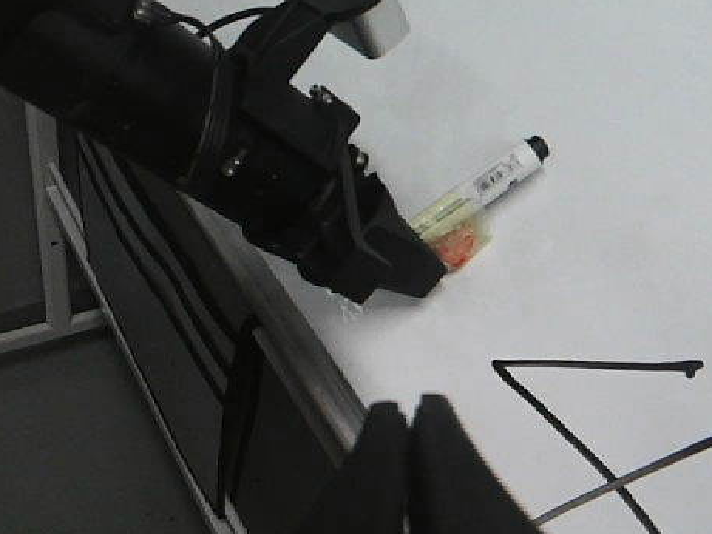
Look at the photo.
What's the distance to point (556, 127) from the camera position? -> 0.387 m
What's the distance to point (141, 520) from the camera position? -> 1.201 m
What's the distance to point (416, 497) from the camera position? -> 0.091 m
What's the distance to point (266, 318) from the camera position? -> 0.423 m
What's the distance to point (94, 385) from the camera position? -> 1.339 m
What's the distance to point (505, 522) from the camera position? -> 0.079 m
